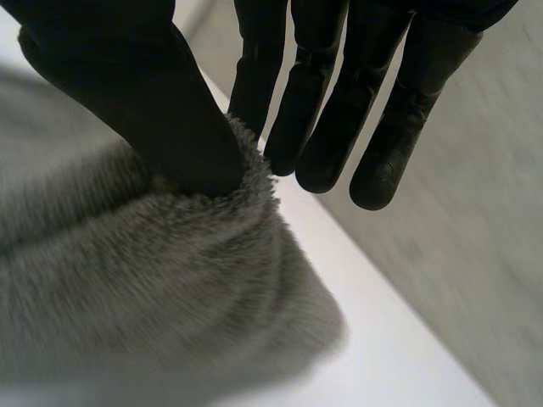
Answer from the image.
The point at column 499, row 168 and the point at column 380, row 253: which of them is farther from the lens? That would be the point at column 380, row 253.
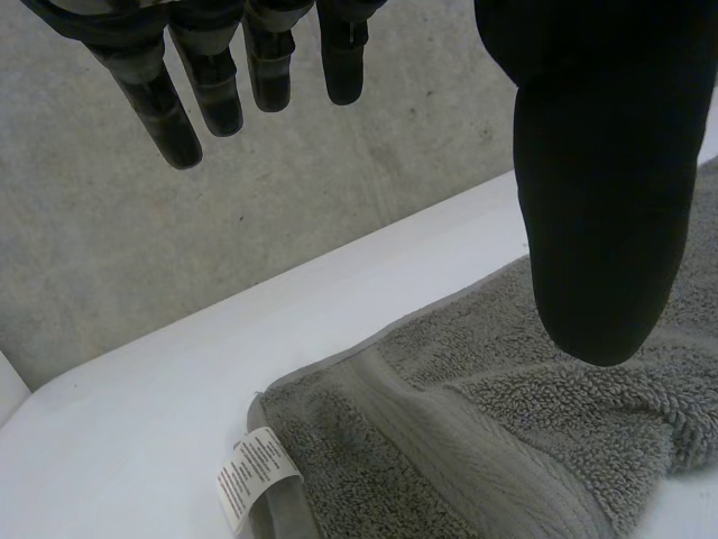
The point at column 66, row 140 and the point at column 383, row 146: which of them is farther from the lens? That would be the point at column 383, row 146.
